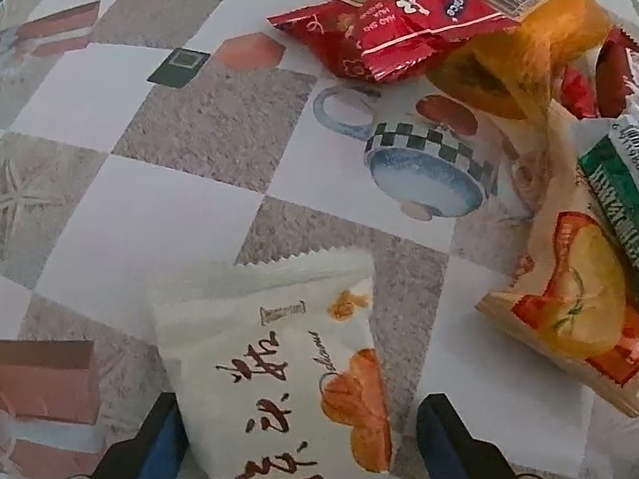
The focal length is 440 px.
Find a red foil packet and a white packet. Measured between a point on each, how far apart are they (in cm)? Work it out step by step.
Red foil packet: pixel (398, 16), depth ≈ 13.0 cm
White packet: pixel (268, 354), depth ≈ 11.2 cm
Offset across the image ≈ 12.2 cm
Depth offset = 13.0 - 11.2 = 1.8 cm
Distance = √(offset across the image² + depth offset²) = √(12.2² + 1.8²) = 12.3 cm
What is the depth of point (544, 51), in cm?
14.1
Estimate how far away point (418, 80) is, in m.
0.170
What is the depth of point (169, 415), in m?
0.104
